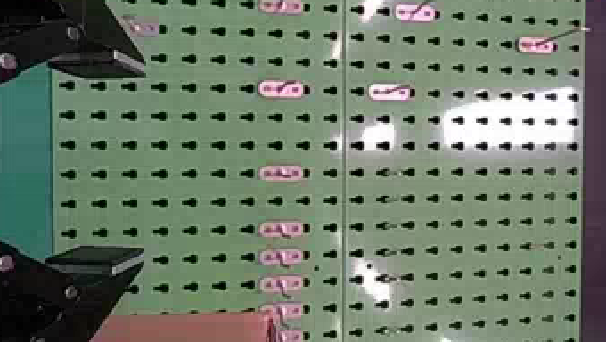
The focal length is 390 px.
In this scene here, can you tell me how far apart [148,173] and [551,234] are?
868 mm

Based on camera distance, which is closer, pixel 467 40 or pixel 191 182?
pixel 191 182

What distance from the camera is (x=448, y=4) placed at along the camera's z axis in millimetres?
796

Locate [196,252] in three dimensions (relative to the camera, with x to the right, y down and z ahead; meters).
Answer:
(-0.208, 0.159, 0.762)

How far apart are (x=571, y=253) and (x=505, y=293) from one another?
17.8cm

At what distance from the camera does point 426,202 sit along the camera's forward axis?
0.811 metres

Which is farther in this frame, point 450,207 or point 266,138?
point 450,207

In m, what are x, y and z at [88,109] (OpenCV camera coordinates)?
(-0.406, -0.116, 0.725)

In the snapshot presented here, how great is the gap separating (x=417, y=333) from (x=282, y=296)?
30.4 cm

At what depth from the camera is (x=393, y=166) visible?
798mm

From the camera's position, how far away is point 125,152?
0.736m

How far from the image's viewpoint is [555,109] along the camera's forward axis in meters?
0.835

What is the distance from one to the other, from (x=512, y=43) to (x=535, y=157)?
0.834ft

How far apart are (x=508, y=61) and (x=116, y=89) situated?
0.810m

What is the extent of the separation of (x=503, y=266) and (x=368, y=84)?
1.627 ft

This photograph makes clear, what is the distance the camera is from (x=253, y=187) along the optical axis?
0.768m

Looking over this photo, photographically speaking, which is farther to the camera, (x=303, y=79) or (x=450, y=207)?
(x=450, y=207)

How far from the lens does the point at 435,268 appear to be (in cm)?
82.1

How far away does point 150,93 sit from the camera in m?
0.736

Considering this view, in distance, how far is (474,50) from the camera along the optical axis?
0.807 m

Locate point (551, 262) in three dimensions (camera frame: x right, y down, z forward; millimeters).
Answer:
(555, 205, 852)
